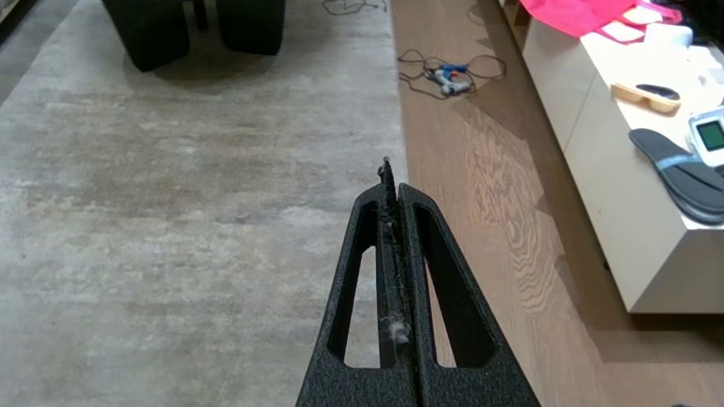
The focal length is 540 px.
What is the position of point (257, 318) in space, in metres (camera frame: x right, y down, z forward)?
(-0.259, 0.284, 1.332)

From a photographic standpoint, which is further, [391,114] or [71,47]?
[71,47]

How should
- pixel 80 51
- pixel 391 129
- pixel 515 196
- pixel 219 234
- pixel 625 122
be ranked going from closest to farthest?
pixel 625 122 → pixel 219 234 → pixel 515 196 → pixel 391 129 → pixel 80 51

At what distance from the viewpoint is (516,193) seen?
5.541ft

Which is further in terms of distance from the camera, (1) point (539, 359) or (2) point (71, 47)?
(2) point (71, 47)

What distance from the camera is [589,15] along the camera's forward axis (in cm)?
163.3

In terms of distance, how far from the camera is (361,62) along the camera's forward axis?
7.087 ft

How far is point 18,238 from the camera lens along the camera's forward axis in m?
1.467

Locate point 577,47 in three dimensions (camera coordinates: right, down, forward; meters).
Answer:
(0.604, -0.438, 1.557)

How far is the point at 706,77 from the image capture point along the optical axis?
1.426 metres

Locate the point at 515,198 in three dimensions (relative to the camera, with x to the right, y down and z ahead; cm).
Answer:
(47.0, -1.6, 167.7)

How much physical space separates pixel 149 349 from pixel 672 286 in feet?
3.916

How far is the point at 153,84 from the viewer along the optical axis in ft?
6.589

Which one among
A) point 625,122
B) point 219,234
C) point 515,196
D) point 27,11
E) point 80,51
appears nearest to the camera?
point 625,122

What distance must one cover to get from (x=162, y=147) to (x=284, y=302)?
2.432ft

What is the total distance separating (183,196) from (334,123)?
576 mm

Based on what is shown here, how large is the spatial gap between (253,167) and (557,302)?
3.202 feet

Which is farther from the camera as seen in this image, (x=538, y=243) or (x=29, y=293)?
(x=538, y=243)

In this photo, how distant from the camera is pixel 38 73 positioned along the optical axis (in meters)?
2.023

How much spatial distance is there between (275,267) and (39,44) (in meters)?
1.526

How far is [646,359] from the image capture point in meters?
1.302

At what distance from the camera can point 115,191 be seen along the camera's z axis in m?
1.612

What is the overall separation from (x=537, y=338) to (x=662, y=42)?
827 millimetres
